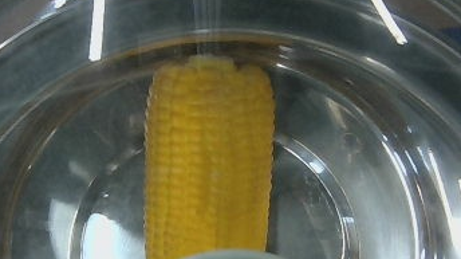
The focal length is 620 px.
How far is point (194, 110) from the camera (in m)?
0.229
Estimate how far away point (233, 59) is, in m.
0.231
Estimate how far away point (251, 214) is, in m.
0.239
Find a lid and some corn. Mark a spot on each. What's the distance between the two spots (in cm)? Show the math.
Lid: pixel (440, 192), depth ≈ 24.9 cm
Corn: pixel (209, 109), depth ≈ 22.9 cm
Gap in the image plane ≈ 9.9 cm
Depth gap = 24.9 − 22.9 = 2.0 cm
Distance = √(gap in the image plane² + depth gap²) = √(9.9² + 2.0²) = 10.1 cm
